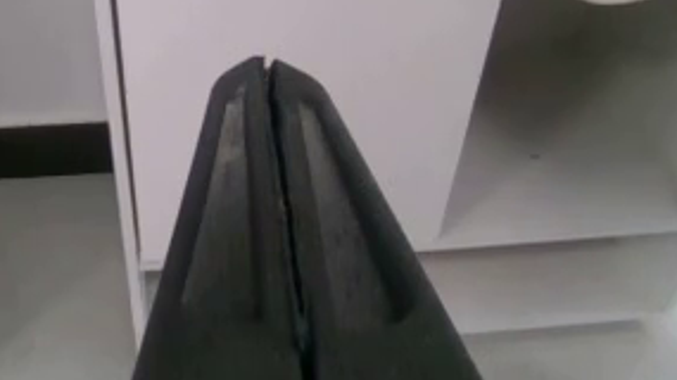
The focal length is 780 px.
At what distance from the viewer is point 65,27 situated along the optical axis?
2.386 feet

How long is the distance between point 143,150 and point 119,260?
0.29m

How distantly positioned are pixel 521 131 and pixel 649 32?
0.14m

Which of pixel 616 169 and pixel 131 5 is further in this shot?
pixel 616 169

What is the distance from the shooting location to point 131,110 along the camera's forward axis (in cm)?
49.0

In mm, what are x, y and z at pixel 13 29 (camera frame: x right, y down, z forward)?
(-313, -154, 714)

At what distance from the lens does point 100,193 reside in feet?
2.73

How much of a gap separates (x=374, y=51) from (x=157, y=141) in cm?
15.2

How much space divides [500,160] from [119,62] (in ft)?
1.25

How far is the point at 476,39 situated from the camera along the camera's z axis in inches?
20.32

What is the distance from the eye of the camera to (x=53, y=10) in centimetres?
71.1

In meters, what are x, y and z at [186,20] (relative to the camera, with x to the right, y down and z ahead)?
(-0.090, -0.100, 0.453)

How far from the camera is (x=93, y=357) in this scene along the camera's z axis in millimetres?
701

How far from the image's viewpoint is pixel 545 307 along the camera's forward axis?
759mm

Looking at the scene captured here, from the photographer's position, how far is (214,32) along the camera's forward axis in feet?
1.52

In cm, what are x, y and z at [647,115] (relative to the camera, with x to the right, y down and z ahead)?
(26.9, -6.9, 75.2)

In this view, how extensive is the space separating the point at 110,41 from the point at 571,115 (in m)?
0.47

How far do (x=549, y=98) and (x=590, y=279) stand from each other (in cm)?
16.8

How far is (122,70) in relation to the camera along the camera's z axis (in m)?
0.47
